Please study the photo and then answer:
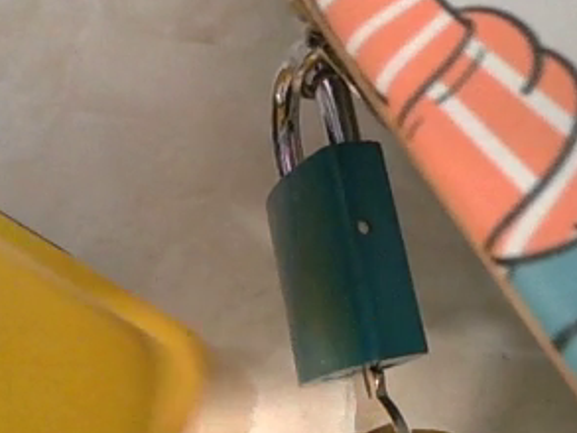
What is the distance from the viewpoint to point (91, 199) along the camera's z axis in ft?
0.525

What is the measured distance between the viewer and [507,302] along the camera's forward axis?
11.5 cm

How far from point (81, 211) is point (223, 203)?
0.107 feet

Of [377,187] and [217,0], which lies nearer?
[377,187]

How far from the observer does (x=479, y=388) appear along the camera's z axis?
11.2cm

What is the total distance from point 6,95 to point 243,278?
0.270ft

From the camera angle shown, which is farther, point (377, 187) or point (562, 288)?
point (377, 187)

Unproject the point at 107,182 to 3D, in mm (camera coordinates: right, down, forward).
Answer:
(-36, -7, 160)

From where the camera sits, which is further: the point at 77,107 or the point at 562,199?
the point at 77,107

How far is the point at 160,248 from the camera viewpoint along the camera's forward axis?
148 millimetres

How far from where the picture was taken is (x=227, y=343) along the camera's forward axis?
13.4 centimetres

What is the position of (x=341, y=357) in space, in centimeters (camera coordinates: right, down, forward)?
(0.6, 1.5, 8.5)

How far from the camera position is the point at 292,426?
0.124 m

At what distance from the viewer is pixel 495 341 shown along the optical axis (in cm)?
11.4

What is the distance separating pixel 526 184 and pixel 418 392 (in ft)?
0.256

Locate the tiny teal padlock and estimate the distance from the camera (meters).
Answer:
(343,258), 0.085 meters

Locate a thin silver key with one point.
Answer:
[381,400]

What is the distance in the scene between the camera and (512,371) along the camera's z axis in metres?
0.111
